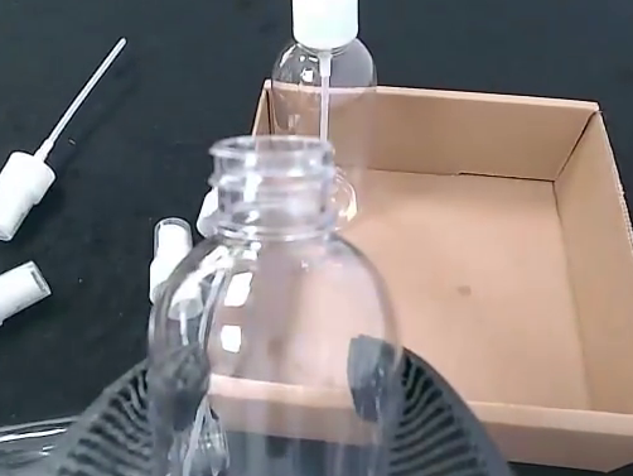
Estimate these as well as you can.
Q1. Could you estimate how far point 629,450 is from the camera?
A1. approx. 21.0cm

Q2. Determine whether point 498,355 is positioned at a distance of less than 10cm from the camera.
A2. no

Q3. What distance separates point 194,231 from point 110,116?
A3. approx. 9.8cm

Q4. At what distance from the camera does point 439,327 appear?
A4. approx. 26.8cm

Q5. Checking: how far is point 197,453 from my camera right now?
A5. approx. 9.3cm

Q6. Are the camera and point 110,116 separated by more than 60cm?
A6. no

